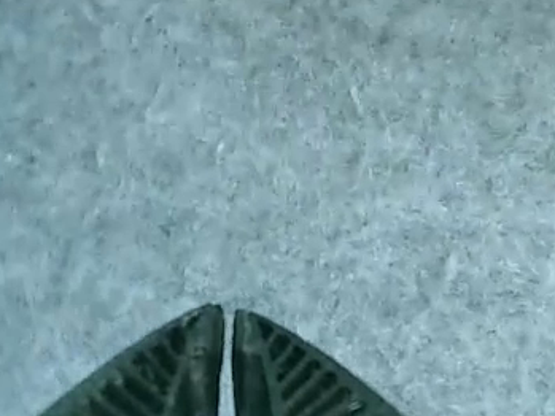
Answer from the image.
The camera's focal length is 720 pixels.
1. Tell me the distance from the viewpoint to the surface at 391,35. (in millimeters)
234 millimeters.
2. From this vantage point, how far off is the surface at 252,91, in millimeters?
229 millimeters.
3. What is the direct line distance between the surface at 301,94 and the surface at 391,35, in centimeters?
3.6 centimeters.
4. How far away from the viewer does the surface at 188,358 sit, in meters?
0.110 meters.
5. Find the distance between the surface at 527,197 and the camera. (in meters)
0.236 meters.
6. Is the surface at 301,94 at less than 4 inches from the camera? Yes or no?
No.
